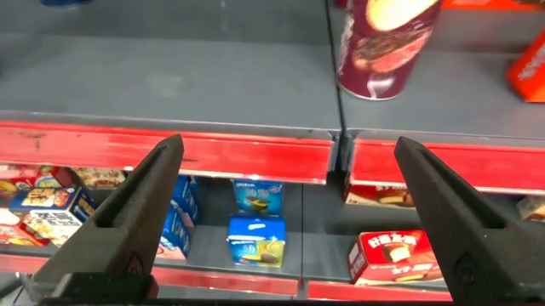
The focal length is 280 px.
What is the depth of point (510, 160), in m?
0.216
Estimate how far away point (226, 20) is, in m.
0.351
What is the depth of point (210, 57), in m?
0.298
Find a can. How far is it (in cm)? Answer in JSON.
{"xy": [388, 25], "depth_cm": 19.9}
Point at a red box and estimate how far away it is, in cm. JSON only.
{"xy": [390, 256], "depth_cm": 44.8}
